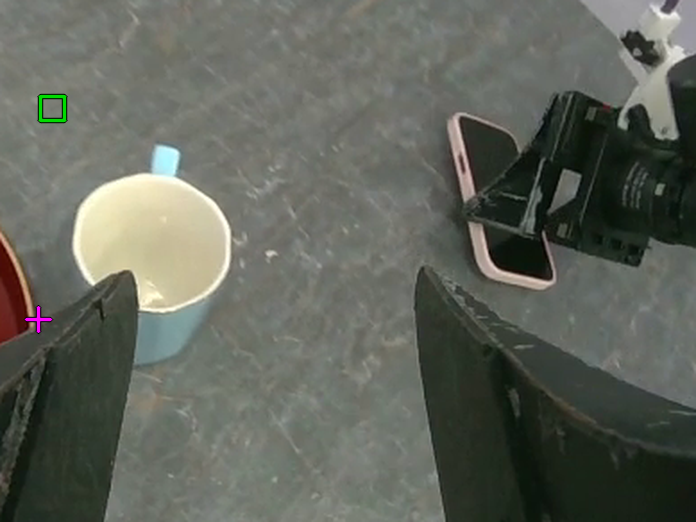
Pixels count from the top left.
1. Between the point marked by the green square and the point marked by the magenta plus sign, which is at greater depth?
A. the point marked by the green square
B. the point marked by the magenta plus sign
A. the point marked by the green square
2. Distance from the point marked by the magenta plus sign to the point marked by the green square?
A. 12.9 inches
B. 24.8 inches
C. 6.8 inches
C. 6.8 inches
